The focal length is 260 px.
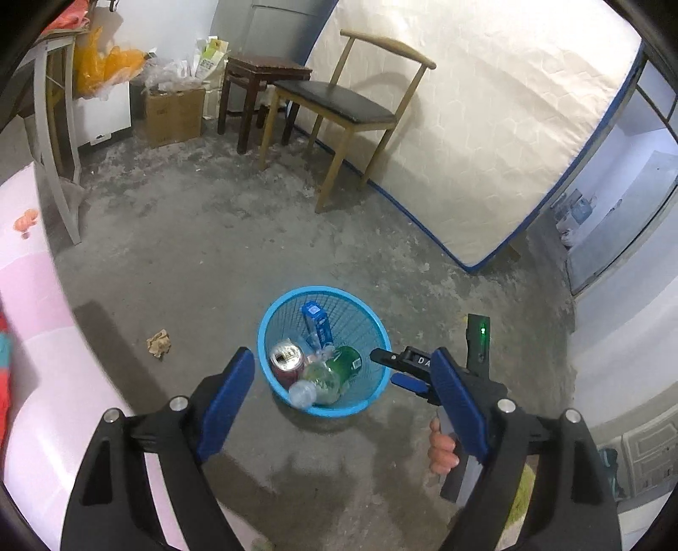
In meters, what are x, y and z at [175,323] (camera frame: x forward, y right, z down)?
(0.578, -0.422, 0.097)

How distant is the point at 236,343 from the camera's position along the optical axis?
0.616 meters

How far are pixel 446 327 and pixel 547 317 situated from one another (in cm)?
100.1

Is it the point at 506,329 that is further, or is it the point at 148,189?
the point at 506,329

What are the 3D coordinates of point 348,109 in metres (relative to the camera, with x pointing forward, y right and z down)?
(0.724, 0.032, -0.583)

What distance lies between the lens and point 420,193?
1.119 m

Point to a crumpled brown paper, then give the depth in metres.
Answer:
(159, 342), 0.518 metres

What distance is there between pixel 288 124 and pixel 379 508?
156.8 cm

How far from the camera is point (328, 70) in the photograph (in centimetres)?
107.4

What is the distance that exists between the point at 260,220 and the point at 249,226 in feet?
0.167

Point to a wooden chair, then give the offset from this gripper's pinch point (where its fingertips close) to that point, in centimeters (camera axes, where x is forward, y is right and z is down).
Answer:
(339, 106), offset (57.9, 0.3, -61.8)

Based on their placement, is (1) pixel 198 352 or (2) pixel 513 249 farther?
(2) pixel 513 249

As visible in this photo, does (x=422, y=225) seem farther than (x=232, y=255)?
Yes

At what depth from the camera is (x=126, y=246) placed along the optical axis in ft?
2.044

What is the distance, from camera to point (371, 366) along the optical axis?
1.710ft

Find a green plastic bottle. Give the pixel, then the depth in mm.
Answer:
(339, 373), 449 mm

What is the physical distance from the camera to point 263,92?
0.856 meters

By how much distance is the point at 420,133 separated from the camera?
38.08 inches

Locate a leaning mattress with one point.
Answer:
(487,127)

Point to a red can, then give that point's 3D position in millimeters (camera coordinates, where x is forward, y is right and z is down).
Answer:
(287, 360), at (444, -91, 133)

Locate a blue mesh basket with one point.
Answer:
(373, 335)

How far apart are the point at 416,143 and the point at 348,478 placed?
1245 mm

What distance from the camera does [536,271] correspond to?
1.548 m
